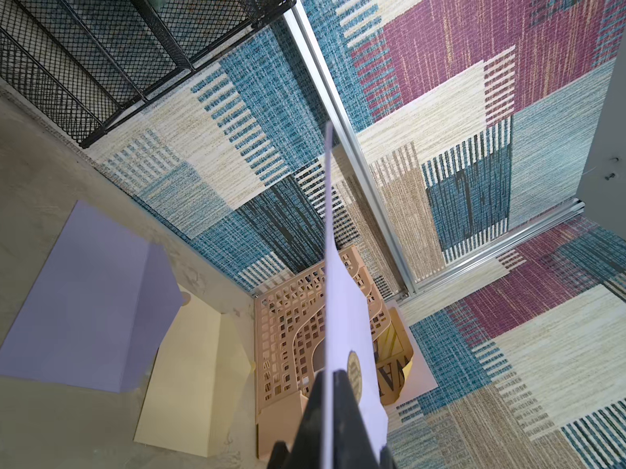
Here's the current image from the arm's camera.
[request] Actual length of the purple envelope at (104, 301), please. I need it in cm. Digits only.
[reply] 21.7
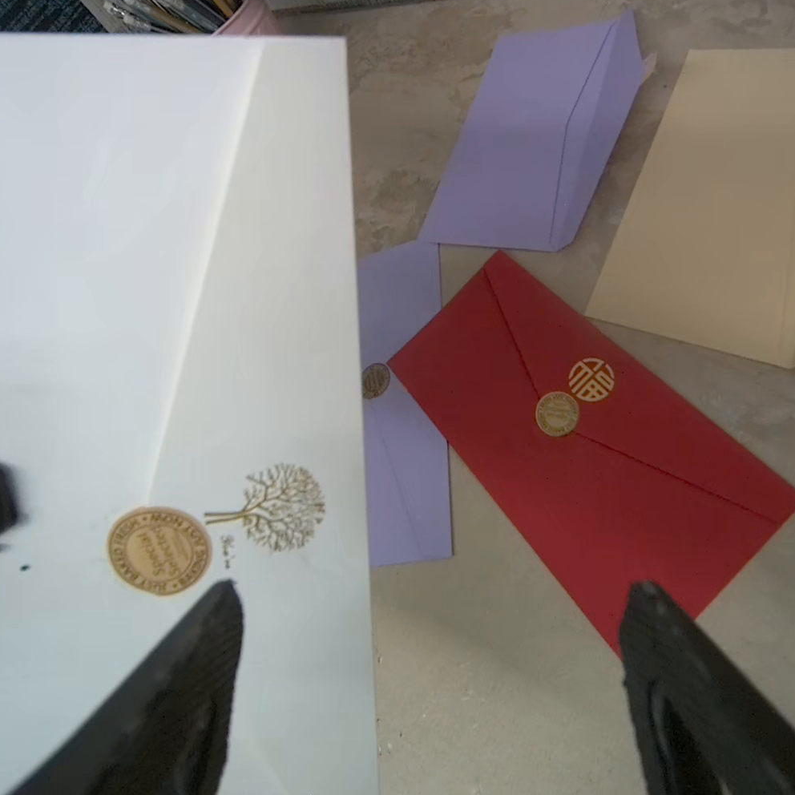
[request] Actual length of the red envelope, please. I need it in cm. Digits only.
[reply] 21.9
